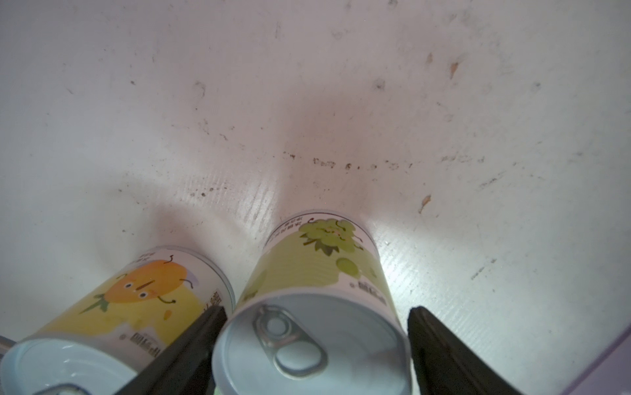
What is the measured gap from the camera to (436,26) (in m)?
0.099

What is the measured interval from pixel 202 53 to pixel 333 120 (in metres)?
0.070

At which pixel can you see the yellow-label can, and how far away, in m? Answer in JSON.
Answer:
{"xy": [146, 290], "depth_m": 0.108}

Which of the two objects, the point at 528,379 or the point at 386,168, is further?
the point at 528,379

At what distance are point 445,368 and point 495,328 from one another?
112mm

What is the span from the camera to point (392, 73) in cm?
10.5

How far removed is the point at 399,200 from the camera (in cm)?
12.4

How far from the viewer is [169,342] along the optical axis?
0.324ft

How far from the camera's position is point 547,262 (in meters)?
0.130

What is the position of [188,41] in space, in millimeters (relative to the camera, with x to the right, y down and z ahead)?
(-61, -69, 106)

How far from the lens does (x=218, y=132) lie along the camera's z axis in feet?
0.387

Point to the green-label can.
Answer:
(317, 273)

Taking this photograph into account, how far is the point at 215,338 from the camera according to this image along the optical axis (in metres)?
0.090

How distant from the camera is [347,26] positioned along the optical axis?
10.1cm

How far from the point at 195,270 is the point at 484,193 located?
169 millimetres

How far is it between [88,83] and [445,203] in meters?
0.199

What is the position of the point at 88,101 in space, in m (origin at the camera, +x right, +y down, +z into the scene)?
(-0.121, -0.046, 0.117)

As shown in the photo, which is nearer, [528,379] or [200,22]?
[200,22]

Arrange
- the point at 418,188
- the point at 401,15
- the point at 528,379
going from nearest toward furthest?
1. the point at 401,15
2. the point at 418,188
3. the point at 528,379
